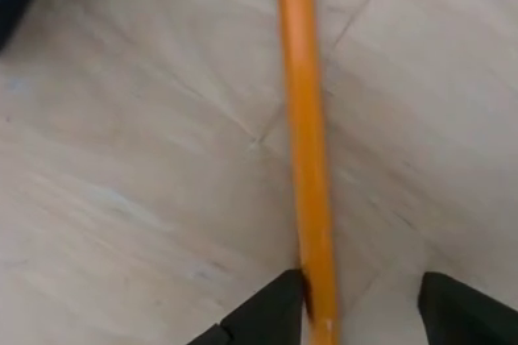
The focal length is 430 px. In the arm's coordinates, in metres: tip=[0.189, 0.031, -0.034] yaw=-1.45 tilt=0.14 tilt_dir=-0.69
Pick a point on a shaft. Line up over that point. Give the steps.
Shaft: at (313, 273)
Spot straight below the gripper: (362, 288)
Gap right in the picture ≈ -0.014 m
Gap up in the picture ≈ 0.011 m
Picture right, in the arm's axes = (cos(yaw), sin(yaw)) = (cos(-1.45), sin(-1.45)) = (0.121, -0.993)
Picture up, in the arm's axes = (-sin(yaw), cos(yaw)) = (0.993, 0.121)
Move = gap right × picture right + gap up × picture up = -0.014 × (0.121, -0.993) + 0.011 × (0.993, 0.121) = (0.009, 0.015) m
Target = tip + move = (0.189, 0.031) + (0.009, 0.015) = (0.198, 0.046) m
Length of the move = √(0.009² + 0.015²) = 0.017 m
Already lined up (within 0.02 m)? 0.017 < 0.02, so yes
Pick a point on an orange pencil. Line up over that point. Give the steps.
Orange pencil: at (302, 133)
Spot straight below the gripper: (362, 288)
Gap right in the picture ≈ -0.015 m
Gap up in the picture ≈ 0.039 m
Picture right, in the arm's axes = (cos(yaw), sin(yaw)) = (cos(-1.45), sin(-1.45)) = (0.121, -0.993)
Picture up, in the arm's axes = (-sin(yaw), cos(yaw)) = (0.993, 0.121)
Move = gap right × picture right + gap up × picture up = -0.015 × (0.121, -0.993) + 0.039 × (0.993, 0.121) = (0.037, 0.020) m
Target = tip + move = (0.189, 0.031) + (0.037, 0.020) = (0.226, 0.051) m
Length of the move = √(0.037² + 0.020²) = 0.042 m
Already lined up (within 0.02 m)? 0.042 ≥ 0.02, so no
